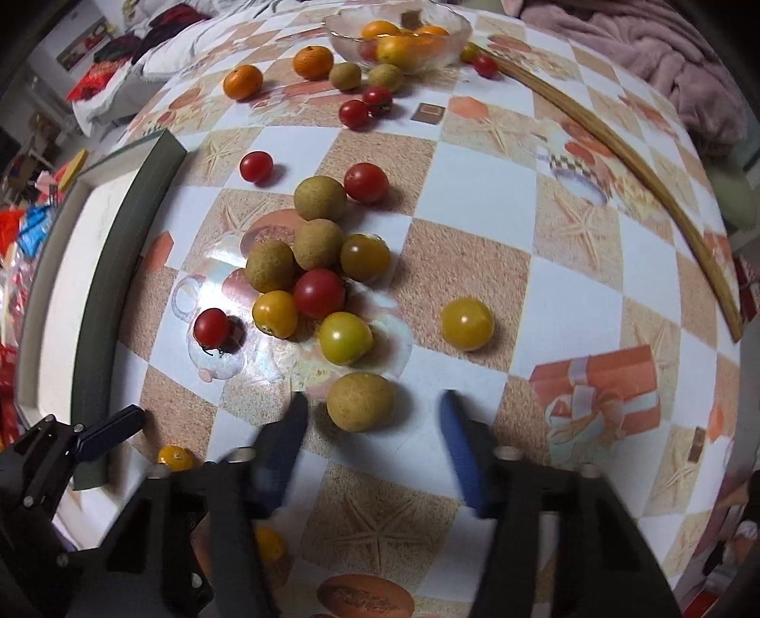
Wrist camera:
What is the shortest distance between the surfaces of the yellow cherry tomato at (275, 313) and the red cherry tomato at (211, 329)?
Roughly 18 mm.

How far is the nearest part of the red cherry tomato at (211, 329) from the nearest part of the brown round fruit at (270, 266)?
Roughly 21 mm.

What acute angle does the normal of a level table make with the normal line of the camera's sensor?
Roughly 16°.

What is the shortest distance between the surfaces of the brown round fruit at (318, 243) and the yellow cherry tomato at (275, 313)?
Roughly 14 mm.

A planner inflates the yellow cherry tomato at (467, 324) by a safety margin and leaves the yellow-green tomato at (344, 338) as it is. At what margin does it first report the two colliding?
Roughly 29 mm.

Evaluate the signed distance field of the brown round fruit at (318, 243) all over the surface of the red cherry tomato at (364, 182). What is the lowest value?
Roughly 20 mm.

